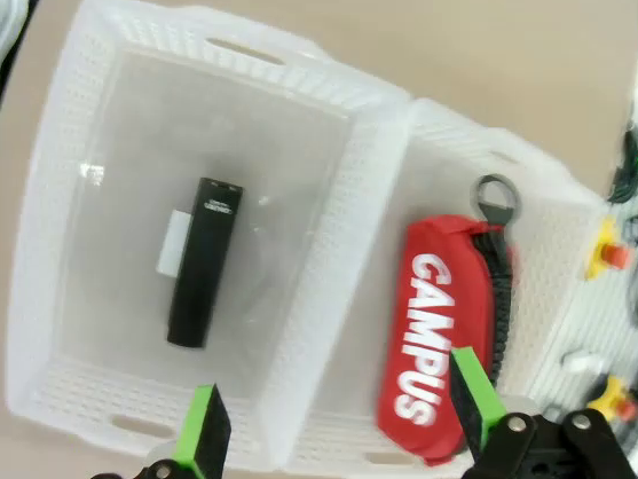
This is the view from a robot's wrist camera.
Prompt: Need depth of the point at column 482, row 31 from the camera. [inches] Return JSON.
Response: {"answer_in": 12.7}

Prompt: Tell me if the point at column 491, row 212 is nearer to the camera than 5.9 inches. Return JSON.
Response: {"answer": false}

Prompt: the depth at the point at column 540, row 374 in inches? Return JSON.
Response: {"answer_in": 24.3}

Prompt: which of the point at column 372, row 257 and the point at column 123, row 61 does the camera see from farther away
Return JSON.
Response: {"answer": "point at column 372, row 257"}

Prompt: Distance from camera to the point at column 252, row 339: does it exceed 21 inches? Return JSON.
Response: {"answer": false}

